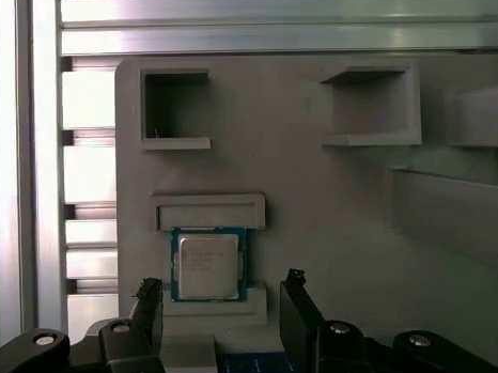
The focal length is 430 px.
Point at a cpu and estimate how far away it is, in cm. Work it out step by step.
Location: (208, 265)
Opposite edges: (171, 264), (248, 264)
Size in pixels = 248 - 171 = 77 px
Real size ~ 3.8 cm
Distance from the camera = focal length * real size / size in pixels = 430 * 3.8 / 77 = 21.2 cm
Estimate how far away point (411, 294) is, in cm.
22.5
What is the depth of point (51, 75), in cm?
23.0
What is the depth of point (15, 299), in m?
0.23
